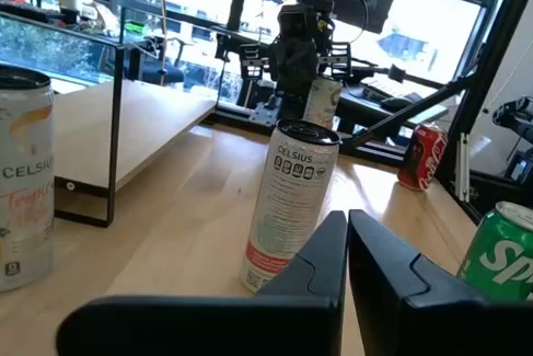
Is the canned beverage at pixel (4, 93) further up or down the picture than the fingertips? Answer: up
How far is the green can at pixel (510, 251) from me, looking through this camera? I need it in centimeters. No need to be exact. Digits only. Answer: 32
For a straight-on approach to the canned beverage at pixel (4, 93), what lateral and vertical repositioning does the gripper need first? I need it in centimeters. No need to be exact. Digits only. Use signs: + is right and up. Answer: (-19, +2)
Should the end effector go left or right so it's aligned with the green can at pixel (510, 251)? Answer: right
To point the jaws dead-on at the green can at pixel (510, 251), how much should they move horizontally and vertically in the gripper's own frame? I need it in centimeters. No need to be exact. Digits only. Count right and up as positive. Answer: (+17, -13)
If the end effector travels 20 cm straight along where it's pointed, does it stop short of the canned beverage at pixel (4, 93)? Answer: no
